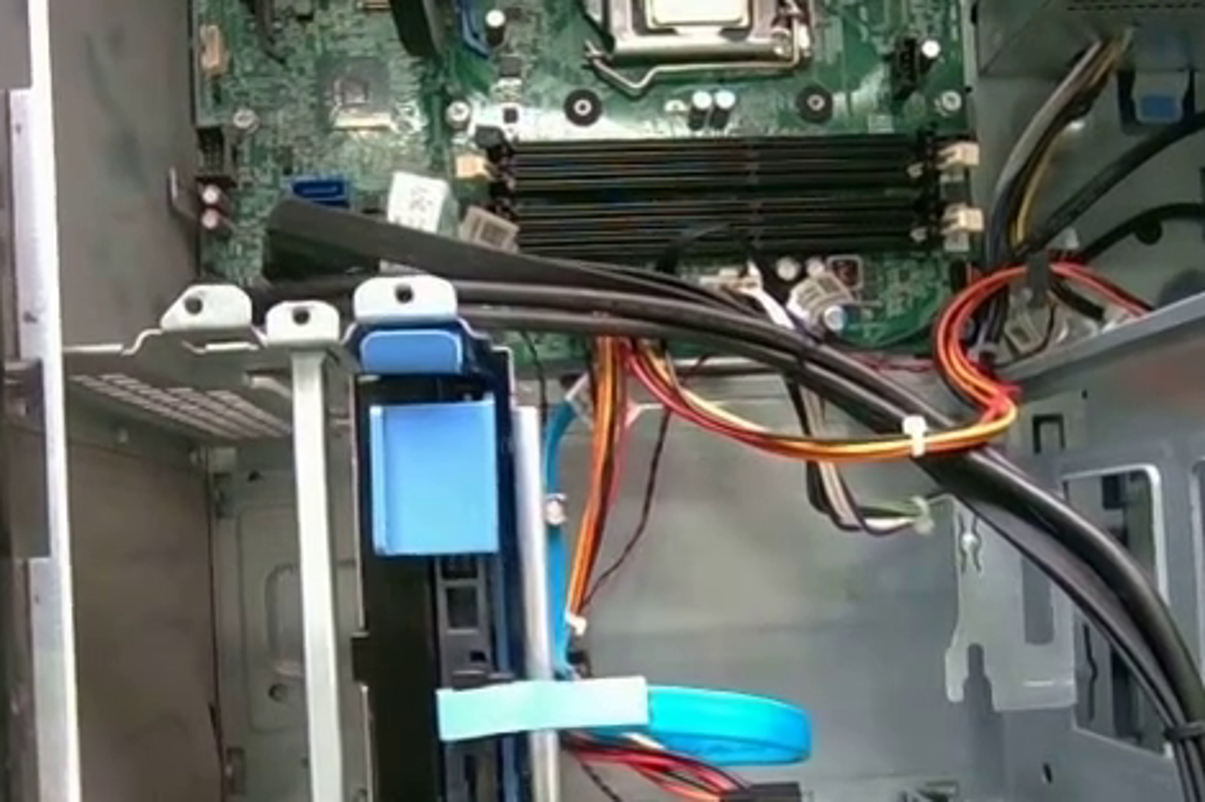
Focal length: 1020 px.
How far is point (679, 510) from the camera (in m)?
0.339
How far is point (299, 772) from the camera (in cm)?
32.5
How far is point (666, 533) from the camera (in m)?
0.338
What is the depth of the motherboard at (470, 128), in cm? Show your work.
Actual size ≈ 24.3 cm
Edge pixels: (199, 128), (967, 128)
Size in pixels = 967 - 199 = 768 px
Distance = focal length * actual size / size in pixels = 1020 * 24.3 / 768 = 32.3 cm
